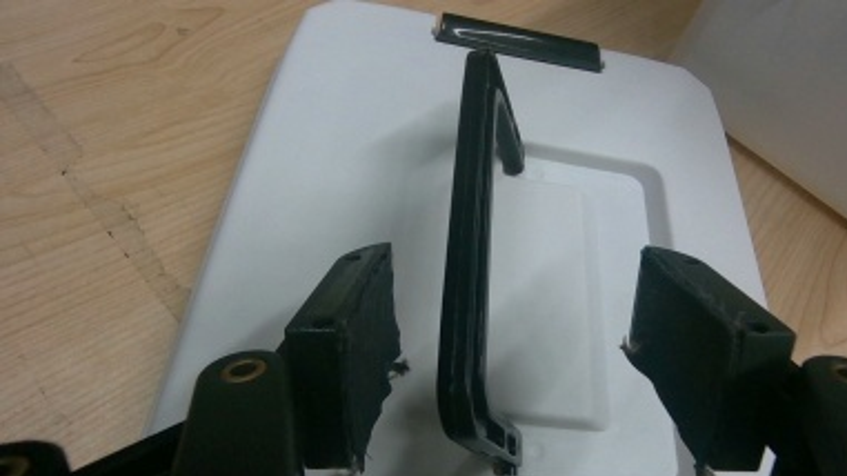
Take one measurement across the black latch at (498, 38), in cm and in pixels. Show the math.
Actual size ≈ 6.7 cm
Opposite edges: (437, 26), (601, 59)
Size in pixels = √((601 - 437)² + (59 - 26)²) = 167 px
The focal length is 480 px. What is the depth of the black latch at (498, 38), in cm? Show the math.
Distance from the camera = focal length × actual size / size in pixels = 480 × 6.7 / 167 = 19.3 cm
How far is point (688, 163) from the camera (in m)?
0.180
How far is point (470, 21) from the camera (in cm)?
19.0
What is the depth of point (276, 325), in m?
0.128
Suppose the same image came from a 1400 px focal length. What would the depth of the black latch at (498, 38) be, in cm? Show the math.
Distance from the camera = focal length × actual size / size in pixels = 1400 × 6.7 / 167 = 56.2 cm
